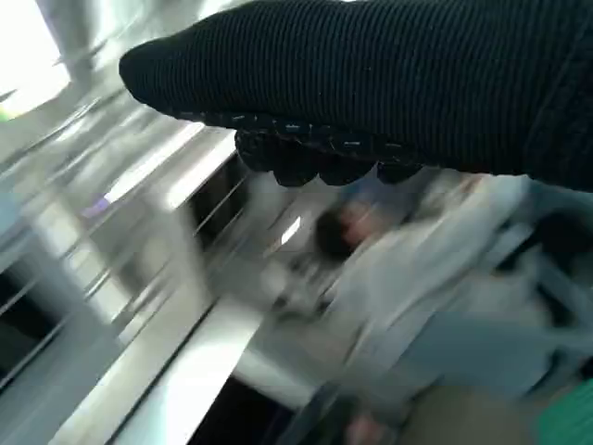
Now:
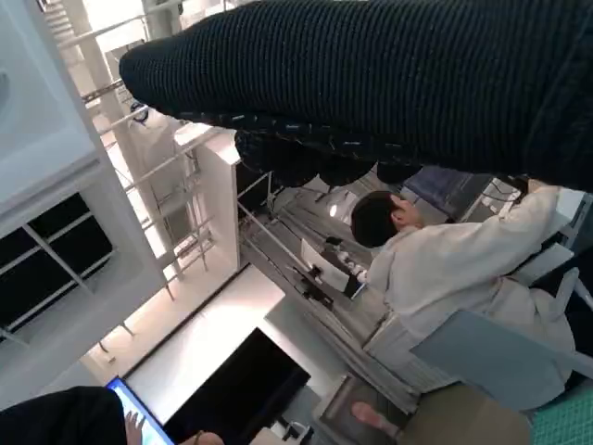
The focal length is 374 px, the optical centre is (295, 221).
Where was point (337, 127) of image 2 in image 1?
on the gripper
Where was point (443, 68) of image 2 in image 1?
on the gripper
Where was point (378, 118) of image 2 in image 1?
on the gripper
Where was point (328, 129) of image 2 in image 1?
on the gripper
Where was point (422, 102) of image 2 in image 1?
on the gripper
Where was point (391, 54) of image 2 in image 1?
on the gripper
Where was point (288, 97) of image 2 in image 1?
on the gripper
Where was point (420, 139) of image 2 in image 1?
on the gripper
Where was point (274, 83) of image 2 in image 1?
on the gripper
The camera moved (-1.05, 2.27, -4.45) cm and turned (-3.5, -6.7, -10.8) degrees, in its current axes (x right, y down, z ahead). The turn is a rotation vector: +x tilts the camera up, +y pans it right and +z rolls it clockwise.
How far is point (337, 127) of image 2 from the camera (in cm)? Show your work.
In image 1: it moves with the camera, so can't triangulate
Depth ≈ 7.0 cm
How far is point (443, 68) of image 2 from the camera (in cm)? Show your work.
In image 1: it moves with the camera, so can't triangulate
Depth ≈ 5.7 cm
